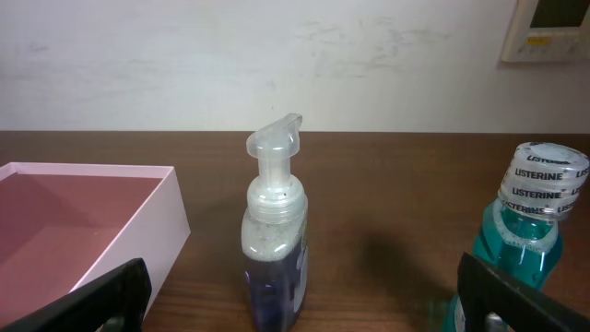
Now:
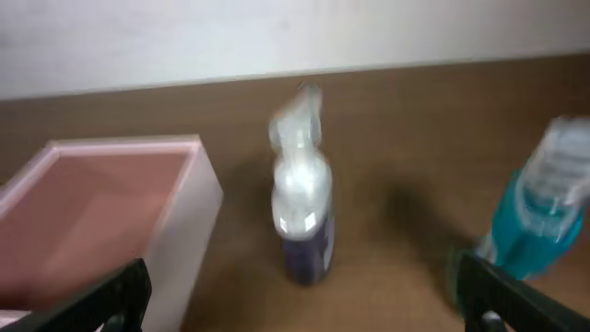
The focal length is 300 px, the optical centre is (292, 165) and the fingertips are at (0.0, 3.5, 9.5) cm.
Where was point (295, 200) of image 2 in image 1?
[267, 215]
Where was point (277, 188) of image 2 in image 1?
[248, 207]
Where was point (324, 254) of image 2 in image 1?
[294, 291]
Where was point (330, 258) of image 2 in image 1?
[301, 301]
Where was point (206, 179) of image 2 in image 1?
[174, 209]
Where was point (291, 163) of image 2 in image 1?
[266, 175]
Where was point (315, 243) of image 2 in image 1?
[286, 271]
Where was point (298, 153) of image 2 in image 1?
[274, 167]
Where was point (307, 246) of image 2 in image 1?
[277, 278]
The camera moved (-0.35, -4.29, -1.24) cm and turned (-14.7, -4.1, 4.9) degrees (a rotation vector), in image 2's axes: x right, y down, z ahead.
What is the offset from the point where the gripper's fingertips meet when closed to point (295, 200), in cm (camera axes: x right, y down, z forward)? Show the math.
Match in image 1: (267, 215)
Lens distortion: small
Without the rotation = (267, 215) rotated by (14.7, 4.1, -4.9) degrees = (290, 139)
Parallax in y = 139 − 200 = -61 px
Pixels from centre = 139 − 165 = -26 px
Depth = (focal length × move down − pixels from centre × move ahead) / parallax = (300 × (-4.29) − (-26) × (-1.24)) / (-61) = (-1287 − 32.24) / (-61) = -1319.24 / (-61) = 21.6 cm
Right of the camera = (x − centre x) × depth / focal length = (295 − 292) × 21.6 / 300 = 0.2 cm
Down from the camera = (y − centre y) × depth / focal length = (200 − 165) × 21.6 / 300 = 2.5 cm
Offset = (right, down, depth) − fingertips = (0.2, 2.5, 21.6) − (0.0, 3.5, 9.5) = (0.2, -1.0, 12.1) cm
Between the fingers? no
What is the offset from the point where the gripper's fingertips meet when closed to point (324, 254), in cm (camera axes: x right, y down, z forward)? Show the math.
Match in image 1: (294, 291)
Lens distortion: small
Without the rotation = (294, 291) rotated by (14.7, 4.1, -4.9) degrees = (322, 207)
Parallax in y = 207 − 254 = -47 px
Pixels from centre = 207 − 165 = 42 px
Depth = (focal length × move down − pixels from centre × move ahead) / parallax = (300 × (-4.29) − 42 × (-1.24)) / (-47) = (-1287 − (-52.08)) / (-47) = -1234.92 / (-47) = 26.3 cm
Right of the camera = (x − centre x) × depth / focal length = (324 − 292) × 26.3 / 300 = 2.8 cm
Down from the camera = (y − centre y) × depth / focal length = (254 − 165) × 26.3 / 300 = 7.8 cm
Offset = (right, down, depth) − fingertips = (2.8, 7.8, 26.3) − (0.0, 3.5, 9.5) = (2.8, 4.3, 16.8) cm
Between the fingers? no
